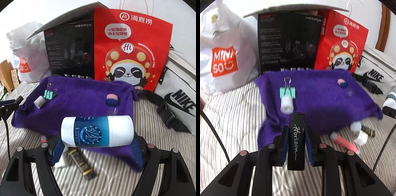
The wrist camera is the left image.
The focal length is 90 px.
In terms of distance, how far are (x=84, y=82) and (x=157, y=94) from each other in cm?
26.0

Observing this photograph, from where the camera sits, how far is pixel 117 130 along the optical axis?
8.5cm

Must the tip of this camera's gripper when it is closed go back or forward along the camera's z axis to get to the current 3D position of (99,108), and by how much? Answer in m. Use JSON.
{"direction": "forward", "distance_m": 0.135}

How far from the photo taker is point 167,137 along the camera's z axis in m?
0.19

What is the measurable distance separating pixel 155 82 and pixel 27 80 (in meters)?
0.56

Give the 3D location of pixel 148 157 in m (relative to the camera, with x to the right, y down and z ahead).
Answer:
(0.042, 0.048, 0.055)

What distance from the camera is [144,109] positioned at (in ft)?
0.88

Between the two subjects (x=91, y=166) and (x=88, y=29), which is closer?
(x=91, y=166)

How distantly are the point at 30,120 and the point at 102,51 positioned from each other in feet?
0.93

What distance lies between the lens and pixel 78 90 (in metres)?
0.32

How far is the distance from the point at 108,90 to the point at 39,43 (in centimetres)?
36.0

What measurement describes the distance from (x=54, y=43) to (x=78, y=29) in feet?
0.37

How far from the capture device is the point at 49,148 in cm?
6.5

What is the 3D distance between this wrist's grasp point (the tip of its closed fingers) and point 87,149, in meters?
0.09

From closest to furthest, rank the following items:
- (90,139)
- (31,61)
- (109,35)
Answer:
(90,139), (109,35), (31,61)

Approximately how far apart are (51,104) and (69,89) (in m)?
0.09

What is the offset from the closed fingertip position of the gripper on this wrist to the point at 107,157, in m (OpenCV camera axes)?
(0.020, 0.085, 0.040)

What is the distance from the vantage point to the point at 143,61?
24.0 centimetres

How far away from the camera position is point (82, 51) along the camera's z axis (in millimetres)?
290

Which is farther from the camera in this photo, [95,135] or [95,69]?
[95,69]

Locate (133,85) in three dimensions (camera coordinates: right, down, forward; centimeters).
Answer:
(12.3, -4.3, 30.3)

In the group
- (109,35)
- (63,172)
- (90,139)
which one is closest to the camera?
(90,139)

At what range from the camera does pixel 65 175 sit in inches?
5.25

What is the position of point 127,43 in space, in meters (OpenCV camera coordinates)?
(0.083, -0.159, 0.226)

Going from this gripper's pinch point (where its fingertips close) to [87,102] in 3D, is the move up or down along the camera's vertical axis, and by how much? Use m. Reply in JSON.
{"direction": "up", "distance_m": 0.030}

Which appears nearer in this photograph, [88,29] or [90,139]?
[90,139]

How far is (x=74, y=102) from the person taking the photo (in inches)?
11.05
